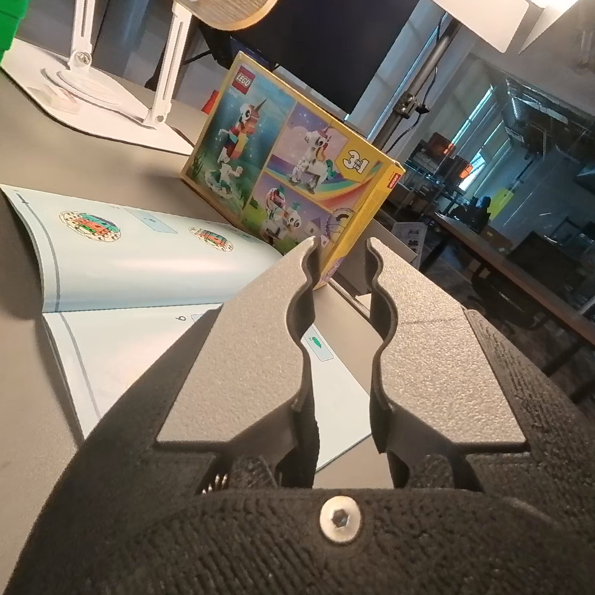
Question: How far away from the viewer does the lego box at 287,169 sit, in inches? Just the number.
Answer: 13

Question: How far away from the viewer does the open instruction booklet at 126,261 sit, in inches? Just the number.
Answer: 9

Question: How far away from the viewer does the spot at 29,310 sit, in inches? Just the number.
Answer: 7

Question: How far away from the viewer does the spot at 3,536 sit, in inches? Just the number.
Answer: 5

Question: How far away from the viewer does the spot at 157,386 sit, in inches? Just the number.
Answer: 3

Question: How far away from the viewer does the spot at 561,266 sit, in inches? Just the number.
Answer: 99

